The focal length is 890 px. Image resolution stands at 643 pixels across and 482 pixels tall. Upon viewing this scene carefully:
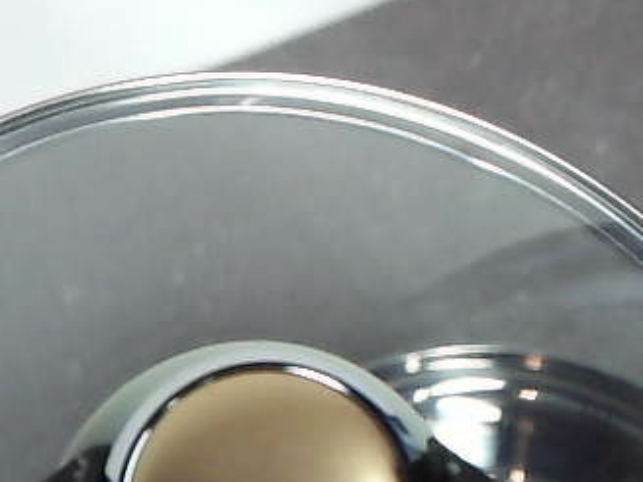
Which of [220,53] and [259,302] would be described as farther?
[220,53]

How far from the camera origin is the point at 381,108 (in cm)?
19.6

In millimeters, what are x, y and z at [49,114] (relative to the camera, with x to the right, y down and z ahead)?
(-56, -26, 181)

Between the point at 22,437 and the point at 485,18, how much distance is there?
558mm

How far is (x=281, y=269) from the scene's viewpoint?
0.576 metres

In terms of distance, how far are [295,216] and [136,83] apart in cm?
40.7

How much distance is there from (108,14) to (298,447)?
2.246 ft

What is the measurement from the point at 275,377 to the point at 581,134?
63.9cm

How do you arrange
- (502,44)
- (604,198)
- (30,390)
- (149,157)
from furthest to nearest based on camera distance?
(502,44) → (149,157) → (30,390) → (604,198)

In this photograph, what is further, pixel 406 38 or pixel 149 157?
pixel 406 38

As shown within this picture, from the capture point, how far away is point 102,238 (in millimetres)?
587

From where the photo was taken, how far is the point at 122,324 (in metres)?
0.561

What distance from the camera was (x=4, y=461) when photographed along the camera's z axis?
51.9 centimetres

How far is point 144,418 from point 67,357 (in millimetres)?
461

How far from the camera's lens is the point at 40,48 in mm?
730

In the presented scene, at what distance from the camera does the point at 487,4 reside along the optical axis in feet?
2.805

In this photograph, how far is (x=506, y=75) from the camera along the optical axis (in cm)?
77.5

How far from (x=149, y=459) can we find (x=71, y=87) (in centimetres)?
69.9

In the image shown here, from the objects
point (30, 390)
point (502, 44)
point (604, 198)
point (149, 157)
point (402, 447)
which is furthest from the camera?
point (502, 44)

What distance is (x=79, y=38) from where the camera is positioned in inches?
29.13

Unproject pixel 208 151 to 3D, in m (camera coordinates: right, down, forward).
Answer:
(-0.074, -0.059, 0.587)

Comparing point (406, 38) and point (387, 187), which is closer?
point (387, 187)

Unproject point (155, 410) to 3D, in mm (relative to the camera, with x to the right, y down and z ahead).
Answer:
(-22, 22, 115)
